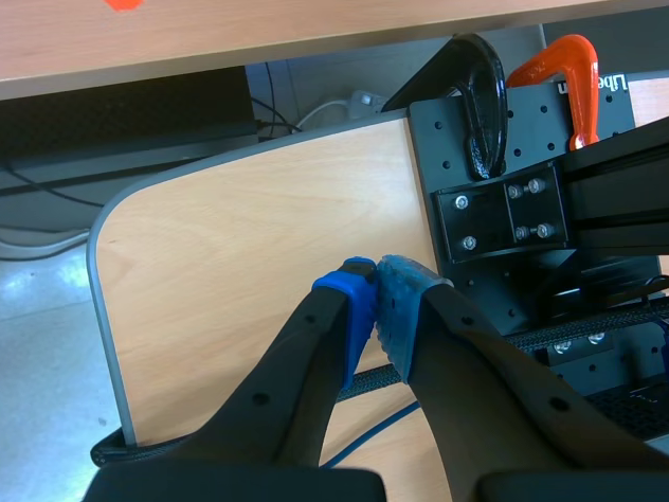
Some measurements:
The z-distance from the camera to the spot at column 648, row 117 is 34.9 cm.
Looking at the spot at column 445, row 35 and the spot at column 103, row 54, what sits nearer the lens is the spot at column 103, row 54.
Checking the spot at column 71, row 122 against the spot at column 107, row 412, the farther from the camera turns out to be the spot at column 107, row 412.
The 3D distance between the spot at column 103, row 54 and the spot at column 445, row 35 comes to 26.8 cm.
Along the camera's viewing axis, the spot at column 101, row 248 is 28.2 cm out.
